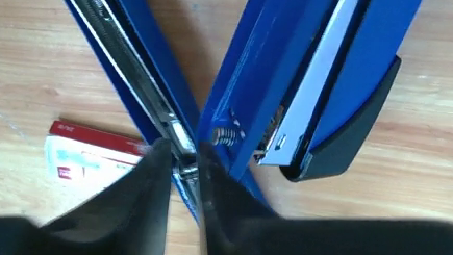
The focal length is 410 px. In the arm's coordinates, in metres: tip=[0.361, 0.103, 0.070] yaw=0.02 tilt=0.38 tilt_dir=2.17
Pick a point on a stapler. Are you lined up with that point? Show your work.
Stapler: at (302, 86)
Where the gripper would land: (210, 82)
Gap right in the picture ≈ 0.039 m
Gap up in the picture ≈ 0.023 m
Picture right, in the arm's axes = (cos(yaw), sin(yaw)) = (cos(0.02), sin(0.02)) = (1.000, 0.020)
Picture up, in the arm's axes = (-sin(yaw), cos(yaw)) = (-0.020, 1.000)
Move = gap right * picture right + gap up * picture up = 0.039 * (1.000, 0.020) + 0.023 * (-0.020, 1.000) = (0.039, 0.024) m
Goal = tip + move = (0.361, 0.103) + (0.039, 0.024) = (0.400, 0.127) m
Length of the move = sqrt(0.039^2 + 0.024^2) = 0.046 m
Lined up (within 0.02 m)? 0.046 >= 0.02, so no
